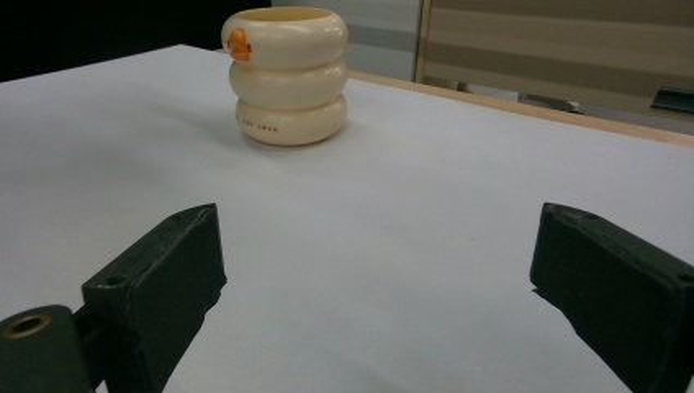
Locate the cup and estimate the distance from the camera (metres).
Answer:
(285, 72), 0.273 metres

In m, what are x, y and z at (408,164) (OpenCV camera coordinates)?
(0.050, -0.025, 0.286)

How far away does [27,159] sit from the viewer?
0.291 metres

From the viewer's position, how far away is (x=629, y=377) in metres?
0.070

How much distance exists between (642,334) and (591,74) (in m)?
1.410

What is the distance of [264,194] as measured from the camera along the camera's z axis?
0.824 feet

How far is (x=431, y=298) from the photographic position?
176 millimetres

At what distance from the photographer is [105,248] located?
205 millimetres

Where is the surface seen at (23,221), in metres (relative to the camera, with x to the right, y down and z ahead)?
(-0.205, 0.016, 0.225)

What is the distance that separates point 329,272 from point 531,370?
0.332 ft

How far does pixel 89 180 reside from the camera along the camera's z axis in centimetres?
26.5

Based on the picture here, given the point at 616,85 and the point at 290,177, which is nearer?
the point at 290,177

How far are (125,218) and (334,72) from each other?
187 mm

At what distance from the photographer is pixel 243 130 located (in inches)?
12.39

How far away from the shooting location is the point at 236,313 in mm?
169

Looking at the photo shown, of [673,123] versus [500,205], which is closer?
[500,205]

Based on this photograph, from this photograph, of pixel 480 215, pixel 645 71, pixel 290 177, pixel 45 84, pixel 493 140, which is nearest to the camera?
pixel 480 215

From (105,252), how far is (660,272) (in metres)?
0.239
